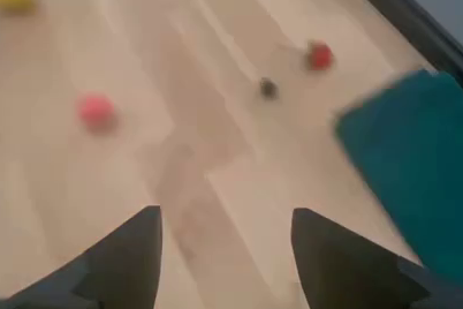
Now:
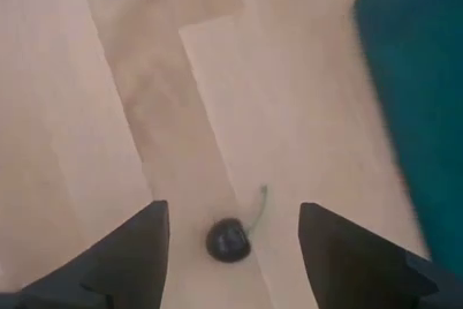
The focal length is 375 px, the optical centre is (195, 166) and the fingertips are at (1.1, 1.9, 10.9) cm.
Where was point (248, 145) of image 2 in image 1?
[274, 249]
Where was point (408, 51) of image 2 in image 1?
[387, 154]
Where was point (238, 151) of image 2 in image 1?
[267, 255]
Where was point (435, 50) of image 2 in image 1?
[409, 148]
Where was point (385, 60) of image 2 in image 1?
[370, 164]
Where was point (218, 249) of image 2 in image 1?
out of view
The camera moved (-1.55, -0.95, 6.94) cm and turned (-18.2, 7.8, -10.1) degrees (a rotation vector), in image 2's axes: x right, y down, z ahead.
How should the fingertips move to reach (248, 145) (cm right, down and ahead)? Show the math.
Match in image 1: (274, 249)
Lens distortion: small
With the camera's turn undone = (274, 249) rotated by (18.2, -7.8, 10.1) degrees = (216, 136)
Parallax in x = 216 - 248 = -32 px
Pixels from centre = 216 - 195 = 21 px
Depth = (focal length * move right - pixels from centre * move ahead) / parallax = (375 * (-1.55) - 21 * 6.94) / (-32) = (-581.25 - 145.74) / (-32) = -726.99 / (-32) = 22.7 cm
Right of the camera = (x - centre x) * depth / focal length = (248 - 195) * 22.7 / 375 = 3.2 cm
Down from the camera = (y - centre y) * depth / focal length = (145 - 166) * 22.7 / 375 = -1.3 cm
Offset = (right, down, depth) - fingertips = (3.2, -1.3, 22.7) - (1.1, 1.9, 10.9) = (2.1, -3.2, 11.8) cm
Would the fingertips close on that exact spot? no
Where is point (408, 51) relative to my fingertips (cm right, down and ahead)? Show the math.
Match in image 1: (387, 154)
Lens distortion: small
With the camera's turn undone = (387, 154) rotated by (18.2, -7.8, 10.1) degrees = (343, 64)
Parallax in x = 343 - 408 = -65 px
Pixels from centre = 343 - 195 = 148 px
Depth = (focal length * move right - pixels from centre * move ahead) / parallax = (375 * (-1.55) - 148 * 6.94) / (-65) = (-581.25 - 1027.12) / (-65) = -1608.37 / (-65) = 24.7 cm
Right of the camera = (x - centre x) * depth / focal length = (408 - 195) * 24.7 / 375 = 14.0 cm
Down from the camera = (y - centre y) * depth / focal length = (51 - 166) * 24.7 / 375 = -7.6 cm
Offset = (right, down, depth) - fingertips = (14.0, -7.6, 24.7) - (1.1, 1.9, 10.9) = (12.9, -9.5, 13.8) cm
Would the fingertips close on that exact spot? no
